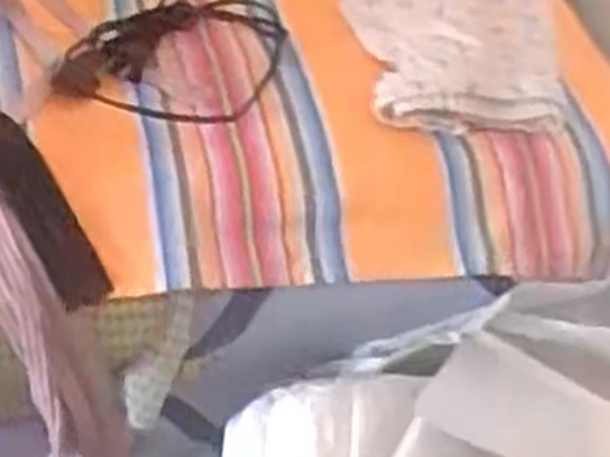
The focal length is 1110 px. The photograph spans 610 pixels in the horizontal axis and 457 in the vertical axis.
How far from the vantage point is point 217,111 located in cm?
68.9

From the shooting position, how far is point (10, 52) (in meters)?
0.71

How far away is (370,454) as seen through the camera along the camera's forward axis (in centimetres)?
63.9

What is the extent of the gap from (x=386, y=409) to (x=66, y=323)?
7.55 inches

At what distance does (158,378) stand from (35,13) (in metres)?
0.28

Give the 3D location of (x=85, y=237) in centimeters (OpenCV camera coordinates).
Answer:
(-12.9, 0.6, 64.2)

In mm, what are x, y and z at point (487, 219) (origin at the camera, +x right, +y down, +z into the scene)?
(115, -6, 726)

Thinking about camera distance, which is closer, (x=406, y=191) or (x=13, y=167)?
(x=13, y=167)

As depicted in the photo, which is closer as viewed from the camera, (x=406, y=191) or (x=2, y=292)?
(x=2, y=292)

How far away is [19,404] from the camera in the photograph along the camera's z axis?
2.085 ft

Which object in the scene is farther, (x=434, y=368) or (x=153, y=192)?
(x=434, y=368)

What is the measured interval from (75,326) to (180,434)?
141mm

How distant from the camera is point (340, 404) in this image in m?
0.65

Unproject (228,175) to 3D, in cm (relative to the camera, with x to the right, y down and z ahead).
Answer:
(-4.8, -3.3, 69.1)

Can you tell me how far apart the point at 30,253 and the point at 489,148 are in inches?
11.88

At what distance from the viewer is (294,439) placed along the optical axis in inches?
26.19

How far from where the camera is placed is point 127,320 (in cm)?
63.5

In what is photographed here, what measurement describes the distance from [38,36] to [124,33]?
0.06 metres

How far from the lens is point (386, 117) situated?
71.6 centimetres

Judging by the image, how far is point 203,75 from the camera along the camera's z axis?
72.0cm

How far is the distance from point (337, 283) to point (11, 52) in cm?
26.2
